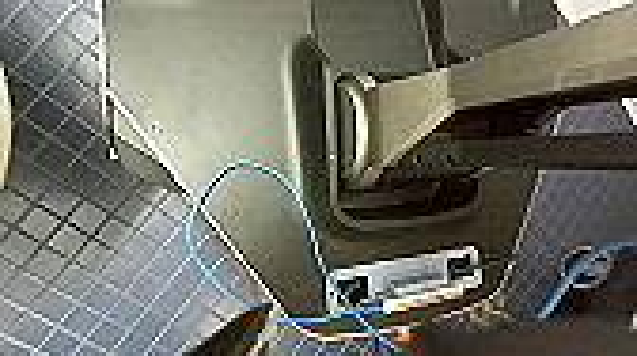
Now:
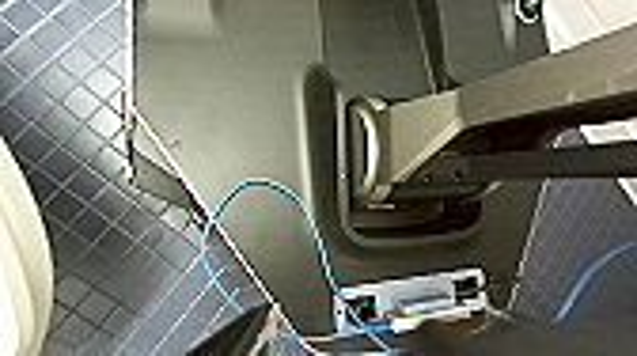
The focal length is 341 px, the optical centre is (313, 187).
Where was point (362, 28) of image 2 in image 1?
out of view
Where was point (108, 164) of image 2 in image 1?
[89, 72]
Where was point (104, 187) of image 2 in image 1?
[87, 96]
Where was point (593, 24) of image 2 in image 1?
out of view
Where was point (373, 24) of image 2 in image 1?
out of view
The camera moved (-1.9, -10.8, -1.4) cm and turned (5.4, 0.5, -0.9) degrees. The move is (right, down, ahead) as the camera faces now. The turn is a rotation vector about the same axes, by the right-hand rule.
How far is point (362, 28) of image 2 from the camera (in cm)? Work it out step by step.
Match in image 1: out of view, so can't triangulate
Depth by eye ≈ 51.3 cm
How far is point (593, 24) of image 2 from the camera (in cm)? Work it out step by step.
Match in image 1: out of view, so can't triangulate
Depth by eye ≈ 78.8 cm
